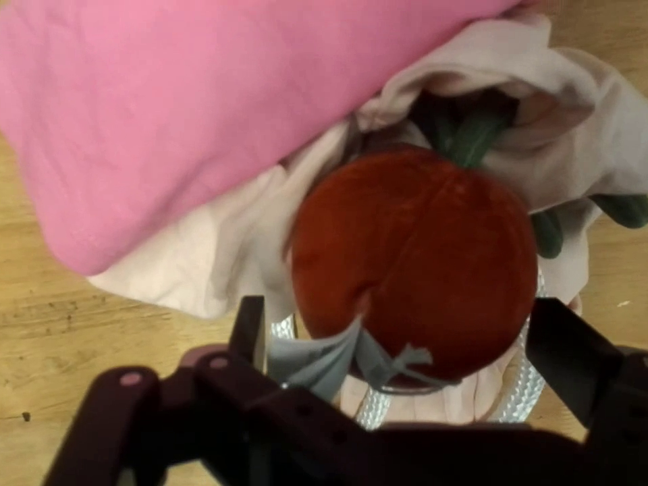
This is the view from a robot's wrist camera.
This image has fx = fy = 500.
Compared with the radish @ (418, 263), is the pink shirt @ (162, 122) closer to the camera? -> no
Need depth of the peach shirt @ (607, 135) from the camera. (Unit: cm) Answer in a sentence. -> The camera sees the peach shirt @ (607, 135) at a depth of 15.0cm.
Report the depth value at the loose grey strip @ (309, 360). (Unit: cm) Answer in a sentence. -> The camera sees the loose grey strip @ (309, 360) at a depth of 13.1cm.
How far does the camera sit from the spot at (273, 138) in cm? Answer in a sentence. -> The distance between the lens and the spot at (273, 138) is 15.1cm.
